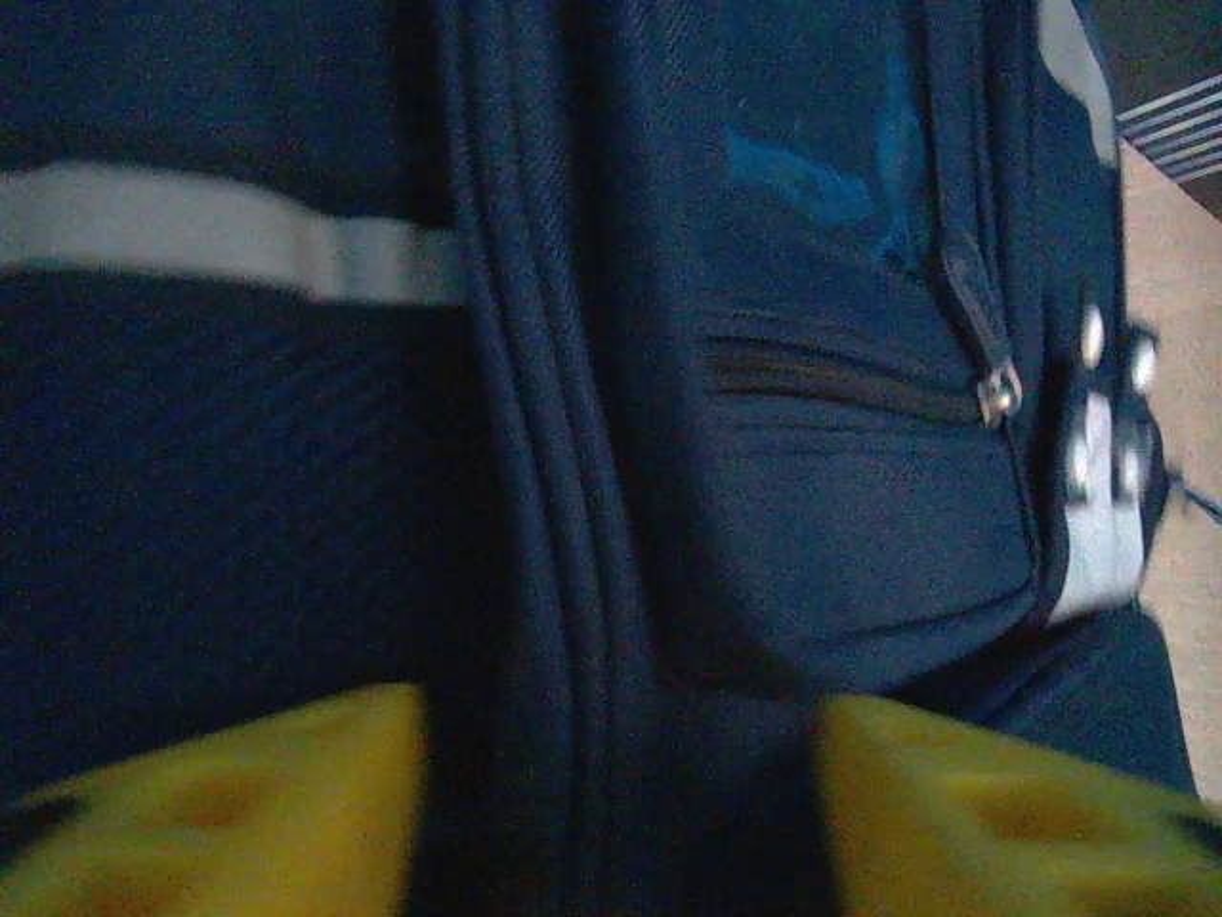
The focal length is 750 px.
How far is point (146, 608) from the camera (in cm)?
8.1
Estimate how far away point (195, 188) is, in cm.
8.1
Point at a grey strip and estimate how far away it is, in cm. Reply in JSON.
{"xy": [69, 214], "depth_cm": 7.5}
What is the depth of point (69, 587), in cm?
7.7
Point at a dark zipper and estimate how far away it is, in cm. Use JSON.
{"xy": [749, 367], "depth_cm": 12.5}
